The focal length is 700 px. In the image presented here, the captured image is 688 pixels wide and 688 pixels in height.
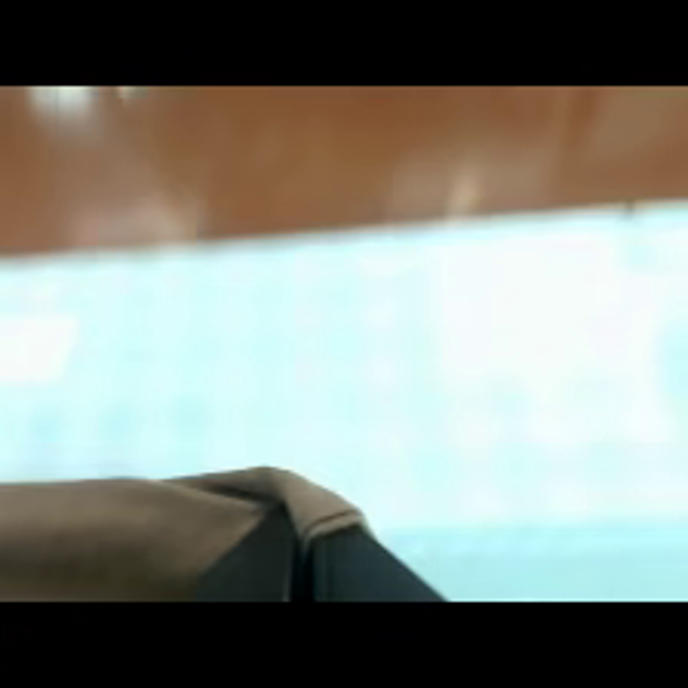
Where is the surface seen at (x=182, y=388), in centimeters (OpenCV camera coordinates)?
(-12.4, 0.7, 75.2)

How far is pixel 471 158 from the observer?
757 mm

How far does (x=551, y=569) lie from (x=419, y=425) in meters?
0.179

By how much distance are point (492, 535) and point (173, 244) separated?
47.7 cm

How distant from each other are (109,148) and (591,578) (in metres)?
0.657

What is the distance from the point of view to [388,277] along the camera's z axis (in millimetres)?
794

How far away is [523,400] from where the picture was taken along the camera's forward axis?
2.282 feet

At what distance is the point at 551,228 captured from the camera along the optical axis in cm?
79.0

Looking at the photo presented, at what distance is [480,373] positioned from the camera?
0.720 meters

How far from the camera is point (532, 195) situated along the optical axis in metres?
0.764

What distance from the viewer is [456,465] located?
2.186 feet

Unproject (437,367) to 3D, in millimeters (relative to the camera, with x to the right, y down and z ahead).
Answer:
(145, -16, 732)

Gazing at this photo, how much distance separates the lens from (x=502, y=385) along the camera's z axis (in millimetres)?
709

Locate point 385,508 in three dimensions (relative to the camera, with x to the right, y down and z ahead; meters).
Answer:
(0.080, 0.117, 0.653)

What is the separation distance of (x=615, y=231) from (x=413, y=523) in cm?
40.5

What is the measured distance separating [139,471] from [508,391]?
14.85 inches

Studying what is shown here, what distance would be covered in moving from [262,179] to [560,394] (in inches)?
15.61

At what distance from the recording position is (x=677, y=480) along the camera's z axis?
0.629m
